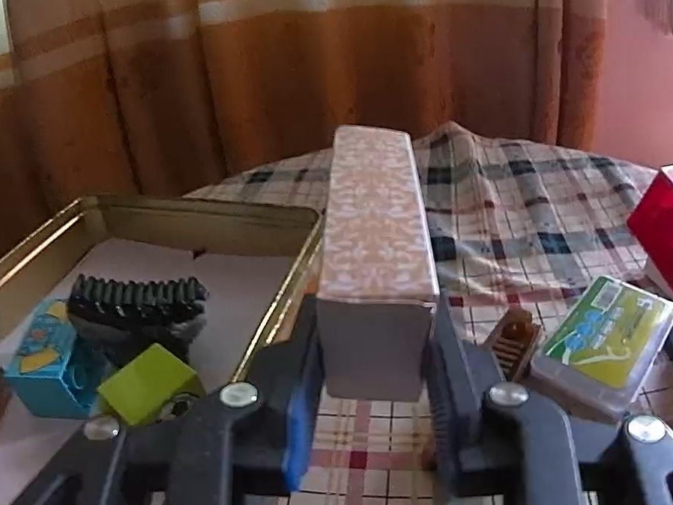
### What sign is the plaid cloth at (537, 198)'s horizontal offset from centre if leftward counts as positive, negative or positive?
negative

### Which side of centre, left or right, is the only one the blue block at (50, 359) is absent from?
right

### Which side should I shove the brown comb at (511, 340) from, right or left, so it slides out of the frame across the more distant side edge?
right

